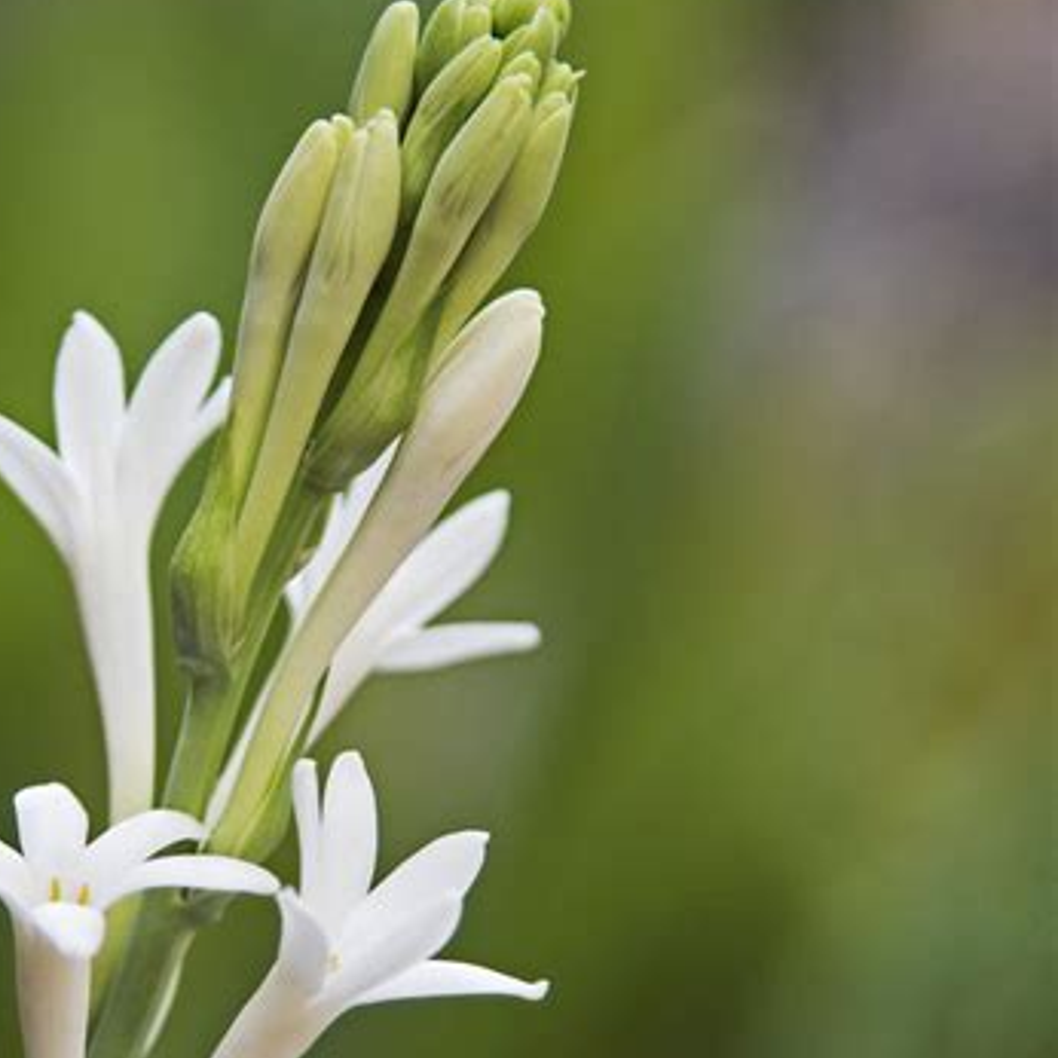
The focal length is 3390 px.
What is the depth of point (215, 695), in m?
0.308
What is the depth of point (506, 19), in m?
0.310
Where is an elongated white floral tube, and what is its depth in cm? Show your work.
Location: (392, 524)
Edge pixels: (215, 842), (527, 292)
Apparent span = sqrt((527 - 215)^2 + (842 - 292)^2) = 632 px
Real span: about 5.8 cm
Depth = focal length * real span / apparent span = 3390 * 5.8 / 632 = 31.1 cm
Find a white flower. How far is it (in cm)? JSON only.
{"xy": [319, 980], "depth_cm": 29.7}
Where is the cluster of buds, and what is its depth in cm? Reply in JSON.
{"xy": [371, 282], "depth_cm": 30.6}
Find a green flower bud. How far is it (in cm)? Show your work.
Location: (325, 319)
Edge pixels: (246, 570), (386, 111)
Apparent span = sqrt((386 - 246)^2 + (570 - 111)^2) = 480 px
Real span: about 4.3 cm
Depth = focal length * real span / apparent span = 3390 * 4.3 / 480 = 30.4 cm
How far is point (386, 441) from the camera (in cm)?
30.8
